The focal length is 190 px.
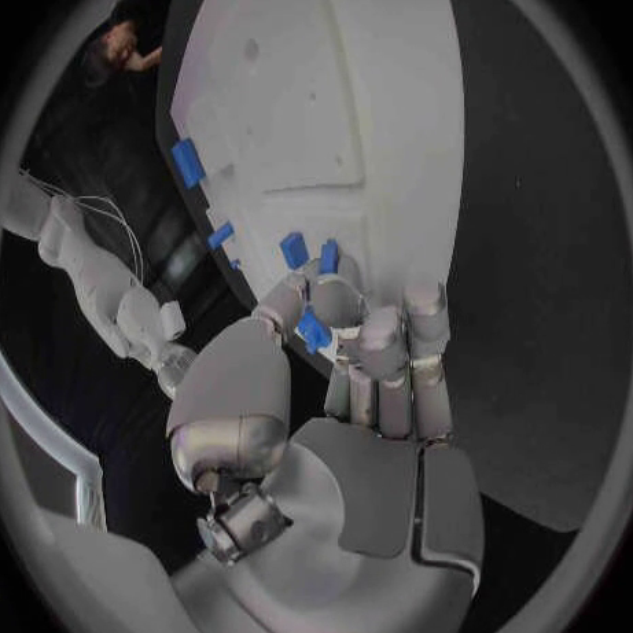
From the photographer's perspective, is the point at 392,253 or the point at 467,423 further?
the point at 467,423

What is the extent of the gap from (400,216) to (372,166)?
27 millimetres

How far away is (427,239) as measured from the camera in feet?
0.293

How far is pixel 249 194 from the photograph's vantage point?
0.591 feet

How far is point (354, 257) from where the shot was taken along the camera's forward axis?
4.89 inches

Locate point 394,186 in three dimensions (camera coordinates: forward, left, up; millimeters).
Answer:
(84, -41, 55)

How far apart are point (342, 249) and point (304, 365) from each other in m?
0.750

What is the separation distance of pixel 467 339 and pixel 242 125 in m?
0.220

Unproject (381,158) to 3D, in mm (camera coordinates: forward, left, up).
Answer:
(80, -33, 65)

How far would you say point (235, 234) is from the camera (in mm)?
249

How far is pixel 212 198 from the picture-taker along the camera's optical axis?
0.875 ft

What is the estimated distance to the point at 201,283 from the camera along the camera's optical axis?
3.637ft

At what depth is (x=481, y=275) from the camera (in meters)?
0.077

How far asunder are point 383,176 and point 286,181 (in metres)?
0.072

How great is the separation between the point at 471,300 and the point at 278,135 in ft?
0.489

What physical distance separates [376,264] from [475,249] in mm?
65

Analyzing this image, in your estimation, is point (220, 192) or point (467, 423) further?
point (220, 192)

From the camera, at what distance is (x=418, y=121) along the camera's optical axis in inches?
2.29

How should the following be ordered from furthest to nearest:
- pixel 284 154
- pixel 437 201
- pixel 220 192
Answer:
pixel 220 192 → pixel 284 154 → pixel 437 201

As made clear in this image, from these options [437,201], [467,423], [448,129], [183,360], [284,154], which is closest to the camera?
[448,129]

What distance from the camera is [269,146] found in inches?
4.41

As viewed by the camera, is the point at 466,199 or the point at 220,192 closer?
the point at 466,199

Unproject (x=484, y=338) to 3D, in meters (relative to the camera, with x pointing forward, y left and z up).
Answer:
(0.095, -0.112, -0.012)
